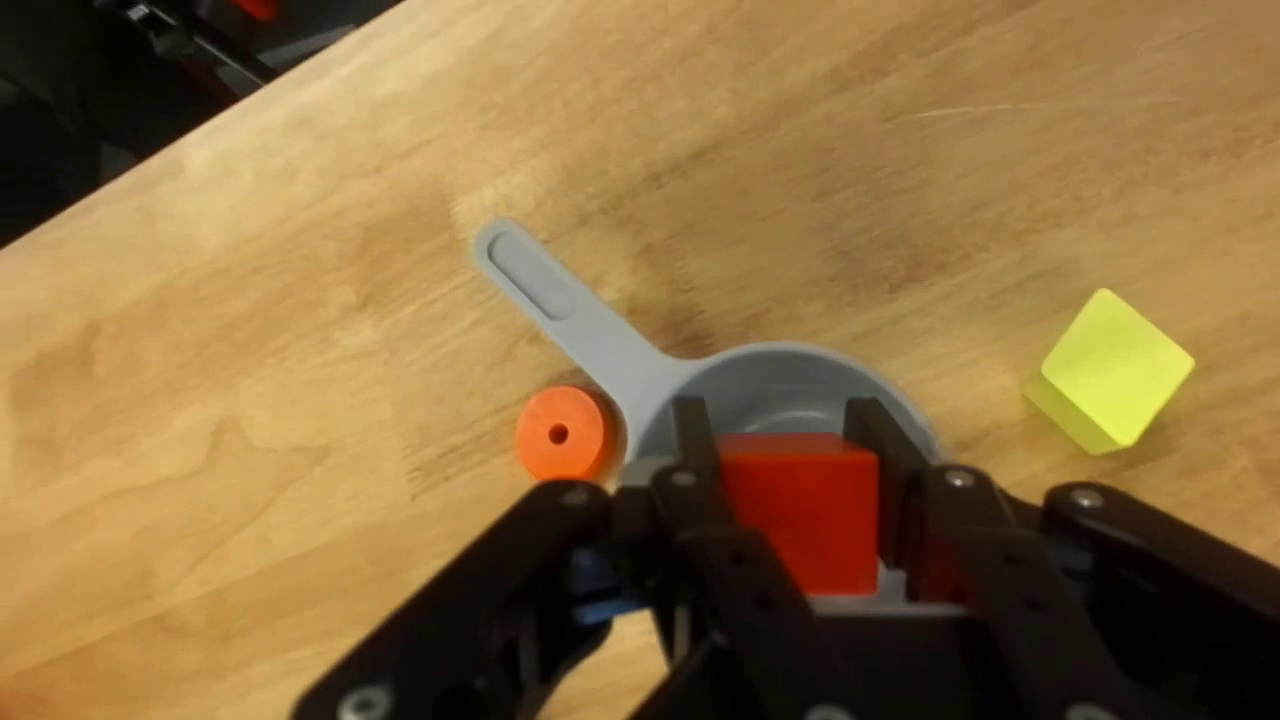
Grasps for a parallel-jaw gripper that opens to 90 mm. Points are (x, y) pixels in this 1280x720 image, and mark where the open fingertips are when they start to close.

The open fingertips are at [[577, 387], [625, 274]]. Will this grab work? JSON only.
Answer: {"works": true}

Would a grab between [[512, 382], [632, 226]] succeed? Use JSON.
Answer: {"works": true}

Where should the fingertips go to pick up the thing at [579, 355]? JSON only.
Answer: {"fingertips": [[560, 377], [641, 285]]}

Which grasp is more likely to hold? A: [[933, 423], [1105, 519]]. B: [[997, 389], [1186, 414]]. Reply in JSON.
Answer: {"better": "B", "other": "slips"}

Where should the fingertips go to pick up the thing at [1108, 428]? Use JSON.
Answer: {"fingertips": [[1009, 331], [1175, 439]]}

